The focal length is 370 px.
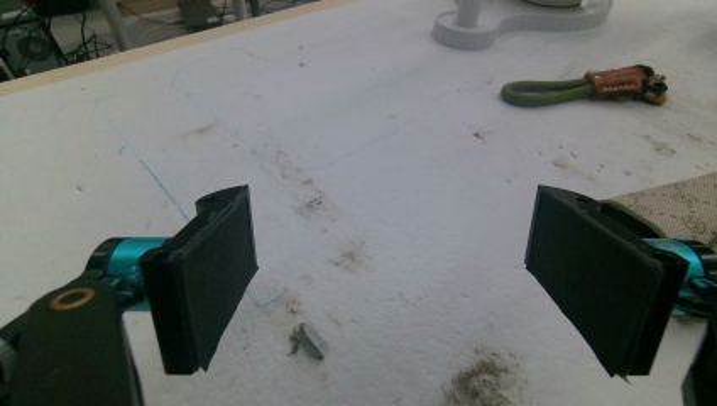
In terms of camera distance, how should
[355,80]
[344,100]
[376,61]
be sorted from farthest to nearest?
[376,61] → [355,80] → [344,100]

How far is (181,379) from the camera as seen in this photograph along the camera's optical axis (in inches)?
5.05

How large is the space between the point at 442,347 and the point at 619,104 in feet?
0.844

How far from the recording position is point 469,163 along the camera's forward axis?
0.732 feet

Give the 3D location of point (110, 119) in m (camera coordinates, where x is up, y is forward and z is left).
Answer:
(0.056, 0.244, 0.166)

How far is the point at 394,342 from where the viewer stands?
0.141 metres

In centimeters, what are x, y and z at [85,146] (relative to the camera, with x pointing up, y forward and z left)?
(3.5, 22.2, 16.7)

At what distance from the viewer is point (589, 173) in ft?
0.721

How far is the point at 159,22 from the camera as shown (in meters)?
1.933

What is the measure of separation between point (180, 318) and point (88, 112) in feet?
0.822

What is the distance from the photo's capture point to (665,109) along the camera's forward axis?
27.8cm

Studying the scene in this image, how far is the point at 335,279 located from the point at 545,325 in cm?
8.8

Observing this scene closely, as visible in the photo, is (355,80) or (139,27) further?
(139,27)

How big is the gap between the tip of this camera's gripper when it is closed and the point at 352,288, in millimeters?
54

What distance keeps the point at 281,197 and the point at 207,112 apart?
104 mm

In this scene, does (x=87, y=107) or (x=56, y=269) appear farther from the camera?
(x=87, y=107)

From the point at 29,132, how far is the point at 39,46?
142.4 cm

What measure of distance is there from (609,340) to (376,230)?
0.115 m

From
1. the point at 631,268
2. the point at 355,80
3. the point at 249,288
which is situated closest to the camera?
the point at 631,268

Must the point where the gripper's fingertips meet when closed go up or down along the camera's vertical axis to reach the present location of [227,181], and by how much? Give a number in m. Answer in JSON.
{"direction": "up", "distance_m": 0.019}

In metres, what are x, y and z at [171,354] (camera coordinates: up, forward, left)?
(-0.029, 0.070, 0.036)

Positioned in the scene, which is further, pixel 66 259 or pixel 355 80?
pixel 355 80

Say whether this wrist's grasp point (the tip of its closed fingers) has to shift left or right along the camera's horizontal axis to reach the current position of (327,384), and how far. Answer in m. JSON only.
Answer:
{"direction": "left", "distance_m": 0.021}

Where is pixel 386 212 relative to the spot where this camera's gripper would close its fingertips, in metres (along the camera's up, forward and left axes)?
(0.003, 0.077, -0.005)

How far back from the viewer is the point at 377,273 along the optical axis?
0.163 meters

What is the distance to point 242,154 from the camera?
221 mm

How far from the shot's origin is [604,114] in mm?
270
